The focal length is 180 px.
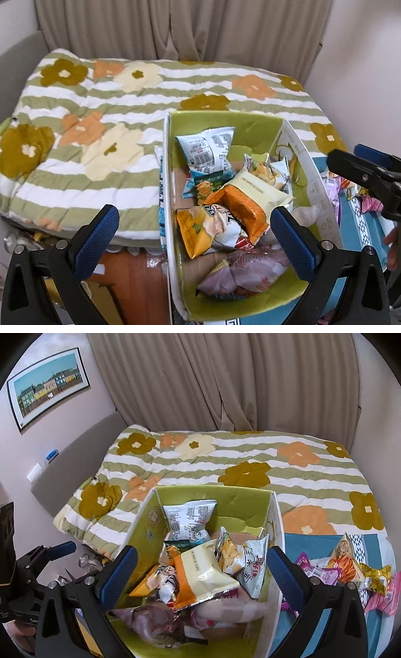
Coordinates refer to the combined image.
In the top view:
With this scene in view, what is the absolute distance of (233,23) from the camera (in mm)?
976

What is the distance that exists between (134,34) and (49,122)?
33.86 inches

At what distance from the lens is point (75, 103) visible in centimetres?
71.2

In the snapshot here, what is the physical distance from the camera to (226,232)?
0.246 metres

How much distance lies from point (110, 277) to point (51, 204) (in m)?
0.594

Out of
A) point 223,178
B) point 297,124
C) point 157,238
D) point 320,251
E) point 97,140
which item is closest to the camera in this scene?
point 320,251

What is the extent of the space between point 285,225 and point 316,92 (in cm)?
161.6

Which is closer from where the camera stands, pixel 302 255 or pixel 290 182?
pixel 302 255

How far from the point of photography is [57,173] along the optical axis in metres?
0.519

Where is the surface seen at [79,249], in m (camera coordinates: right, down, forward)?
(-0.055, 0.040, 0.061)

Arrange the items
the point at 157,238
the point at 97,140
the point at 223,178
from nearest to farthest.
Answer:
the point at 223,178, the point at 157,238, the point at 97,140

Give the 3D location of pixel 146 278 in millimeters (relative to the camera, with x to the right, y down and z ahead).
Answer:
(-299, 657, 821)

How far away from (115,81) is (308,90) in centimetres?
156.5

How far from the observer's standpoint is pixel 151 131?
0.706m

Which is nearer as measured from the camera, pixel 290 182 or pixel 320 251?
pixel 320 251

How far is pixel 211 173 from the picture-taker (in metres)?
0.319

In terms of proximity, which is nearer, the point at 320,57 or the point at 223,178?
the point at 223,178

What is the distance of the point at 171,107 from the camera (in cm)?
82.1

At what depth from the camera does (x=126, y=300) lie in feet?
2.321

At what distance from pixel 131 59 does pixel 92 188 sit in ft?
3.508

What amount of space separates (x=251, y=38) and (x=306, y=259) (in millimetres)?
1456

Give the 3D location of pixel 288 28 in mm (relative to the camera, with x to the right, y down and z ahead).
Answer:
(714, -1061, 993)

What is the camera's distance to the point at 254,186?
0.895ft
